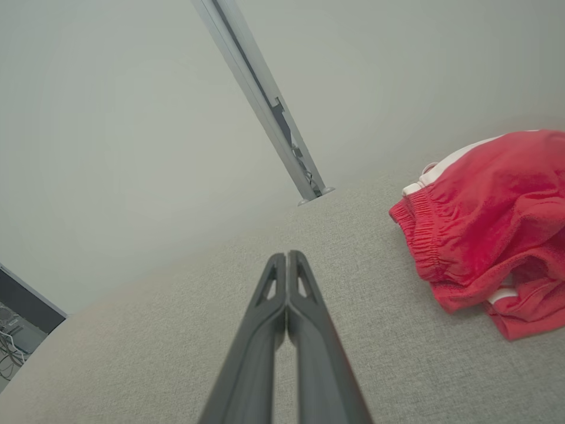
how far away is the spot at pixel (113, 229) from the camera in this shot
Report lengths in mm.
881 mm

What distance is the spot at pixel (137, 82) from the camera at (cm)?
69.9 cm

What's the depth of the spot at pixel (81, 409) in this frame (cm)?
33.6 cm

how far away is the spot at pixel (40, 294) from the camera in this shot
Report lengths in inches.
39.2 in

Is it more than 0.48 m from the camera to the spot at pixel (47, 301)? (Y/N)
Y

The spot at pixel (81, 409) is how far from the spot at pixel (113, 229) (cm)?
63.6 cm

